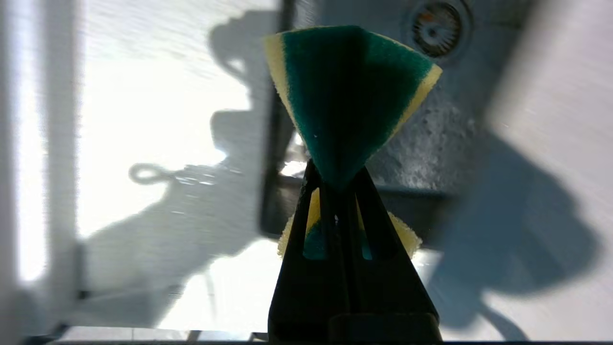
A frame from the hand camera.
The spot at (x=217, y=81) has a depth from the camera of 0.274 metres.
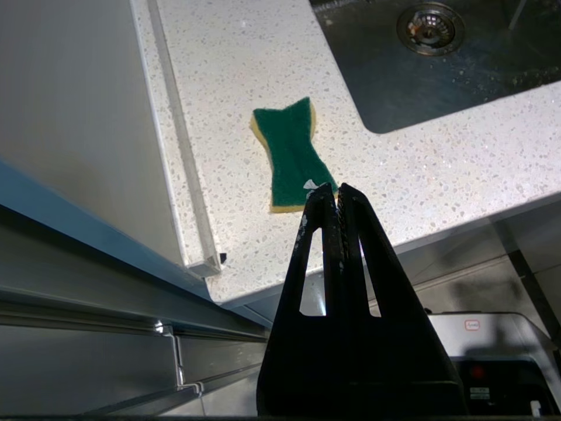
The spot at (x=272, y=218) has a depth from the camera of 0.319 metres.
